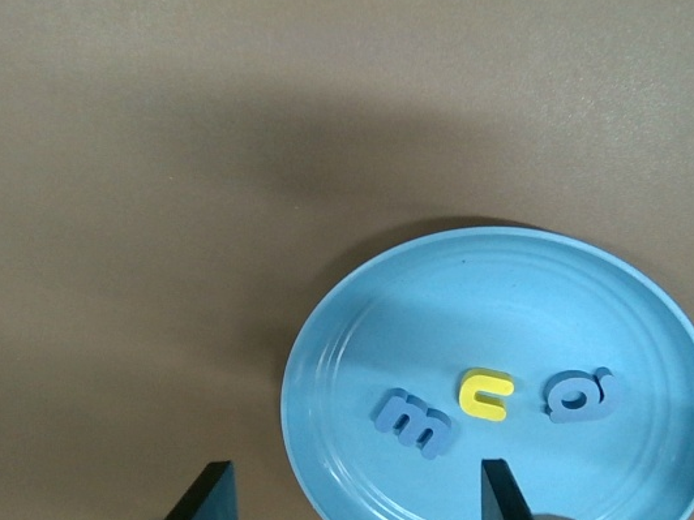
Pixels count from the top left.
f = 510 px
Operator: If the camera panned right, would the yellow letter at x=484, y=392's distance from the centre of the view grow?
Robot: no
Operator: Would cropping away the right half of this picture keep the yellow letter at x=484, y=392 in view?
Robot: no
